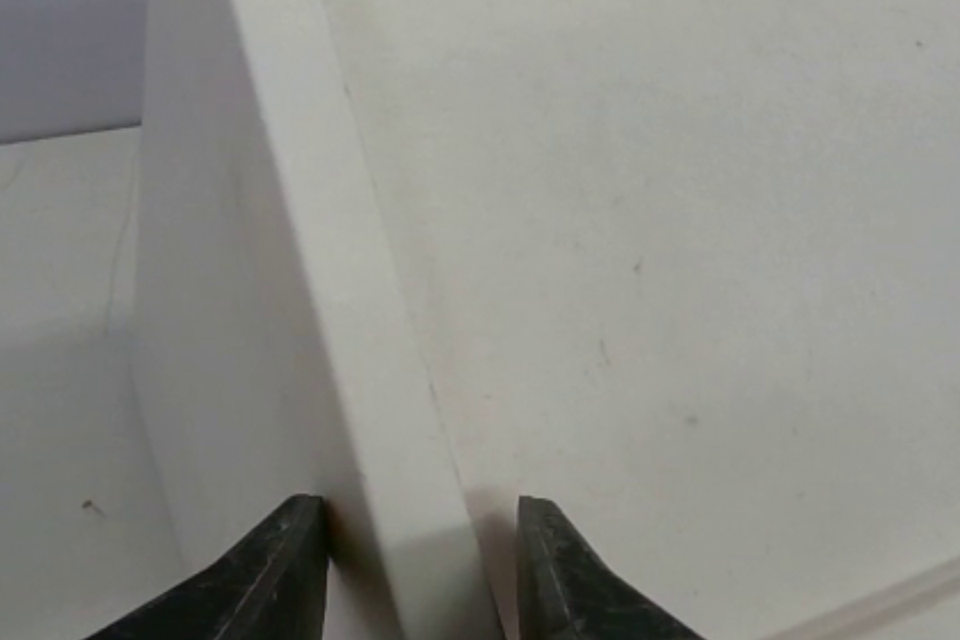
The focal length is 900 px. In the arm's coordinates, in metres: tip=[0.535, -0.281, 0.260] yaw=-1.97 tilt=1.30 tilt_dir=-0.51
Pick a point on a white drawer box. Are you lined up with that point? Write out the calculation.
White drawer box: pixel (702, 273)
Where the gripper would land if it went straight down: (423, 518)
Offset right in the image ≈ 0.058 m
Offset up in the image ≈ 0.057 m
Image right, in the arm's axes = (cos(yaw), sin(yaw)) = (cos(-1.97), sin(-1.97)) = (-0.389, -0.921)
Image up, in the arm's axes = (-sin(yaw), cos(yaw)) = (0.921, -0.389)
Move = offset right × image right + offset up × image up = 0.058 × (-0.389, -0.921) + 0.057 × (0.921, -0.389) = (0.030, -0.076) m
New position = tip + move = (0.535, -0.281) + (0.030, -0.076) = (0.565, -0.357) m
Length of the move = √(0.030² + (-0.076)²) = 0.082 m
Lined up (within 0.02 m)? 0.082 ≥ 0.02, so no
